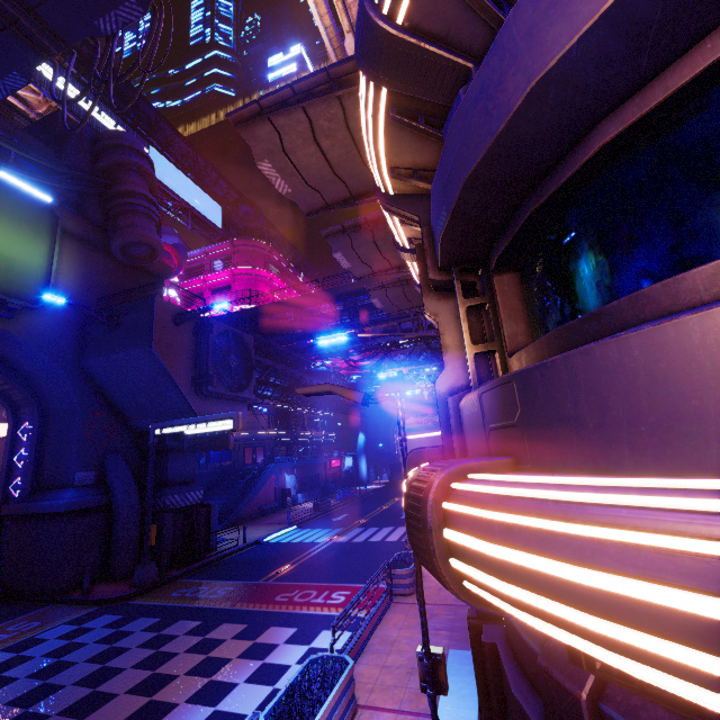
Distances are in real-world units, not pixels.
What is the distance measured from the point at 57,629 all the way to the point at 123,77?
57.6 ft

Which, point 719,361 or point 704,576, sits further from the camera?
point 719,361

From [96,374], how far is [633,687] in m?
22.9

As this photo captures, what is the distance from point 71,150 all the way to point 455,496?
30414 mm

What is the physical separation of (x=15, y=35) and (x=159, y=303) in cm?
1050

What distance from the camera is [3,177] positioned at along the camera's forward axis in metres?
16.6

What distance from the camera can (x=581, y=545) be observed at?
1378mm

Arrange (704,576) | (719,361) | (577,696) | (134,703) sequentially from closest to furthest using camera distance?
1. (704,576)
2. (719,361)
3. (577,696)
4. (134,703)

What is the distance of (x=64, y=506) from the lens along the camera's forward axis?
53.9 feet

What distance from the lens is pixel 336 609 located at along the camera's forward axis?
12.4 metres

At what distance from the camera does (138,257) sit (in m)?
21.2

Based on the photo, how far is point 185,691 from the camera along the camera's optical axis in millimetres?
8562

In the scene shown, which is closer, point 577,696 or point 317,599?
point 577,696

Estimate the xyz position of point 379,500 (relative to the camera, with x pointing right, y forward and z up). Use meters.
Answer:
(2.13, 38.97, -15.16)

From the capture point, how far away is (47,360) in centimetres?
1745

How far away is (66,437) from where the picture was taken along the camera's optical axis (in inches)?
720

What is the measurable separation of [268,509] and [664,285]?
3816 cm

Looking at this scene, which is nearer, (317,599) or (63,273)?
(317,599)

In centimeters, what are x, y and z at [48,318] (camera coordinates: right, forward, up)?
(-1531, 1772, 202)

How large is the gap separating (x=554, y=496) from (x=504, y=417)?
1.06 m

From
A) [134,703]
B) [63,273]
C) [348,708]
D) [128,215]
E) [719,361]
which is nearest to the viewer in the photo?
[719,361]

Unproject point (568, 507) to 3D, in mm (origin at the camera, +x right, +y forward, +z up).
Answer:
(858, 1479, -608)

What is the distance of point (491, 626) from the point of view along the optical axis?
3.87m
